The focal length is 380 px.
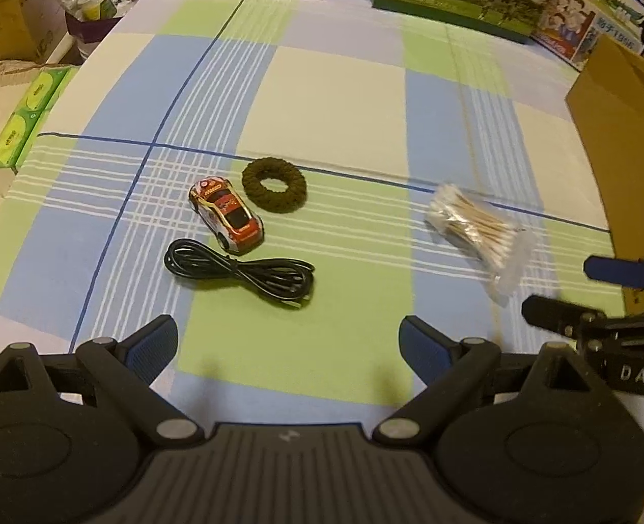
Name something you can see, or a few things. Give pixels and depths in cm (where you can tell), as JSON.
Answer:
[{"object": "coiled black cable", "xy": [241, 273]}, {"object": "red toy car", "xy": [227, 220], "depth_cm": 24.4}, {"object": "dark knitted ring", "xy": [273, 184]}, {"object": "open cardboard box", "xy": [640, 142]}]

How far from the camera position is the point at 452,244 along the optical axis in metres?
0.288

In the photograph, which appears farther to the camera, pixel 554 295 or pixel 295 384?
pixel 554 295

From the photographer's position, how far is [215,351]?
0.222 m

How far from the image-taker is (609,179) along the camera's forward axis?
0.335 meters

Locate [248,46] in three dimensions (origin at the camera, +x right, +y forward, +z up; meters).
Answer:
(-0.077, 0.359, 0.232)

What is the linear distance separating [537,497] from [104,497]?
64 millimetres

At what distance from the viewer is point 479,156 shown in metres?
0.339

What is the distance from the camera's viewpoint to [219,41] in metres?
0.358

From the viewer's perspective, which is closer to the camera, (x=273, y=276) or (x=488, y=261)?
(x=273, y=276)

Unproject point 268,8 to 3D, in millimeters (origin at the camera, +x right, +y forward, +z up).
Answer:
(-63, 402, 321)

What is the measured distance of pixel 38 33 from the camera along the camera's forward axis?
0.671 m

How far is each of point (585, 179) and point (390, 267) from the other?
0.960 ft

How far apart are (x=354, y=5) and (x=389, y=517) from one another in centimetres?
55.1

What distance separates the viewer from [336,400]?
22.1cm

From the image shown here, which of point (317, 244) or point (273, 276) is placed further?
point (317, 244)

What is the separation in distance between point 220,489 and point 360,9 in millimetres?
542

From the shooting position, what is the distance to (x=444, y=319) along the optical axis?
25.8 centimetres
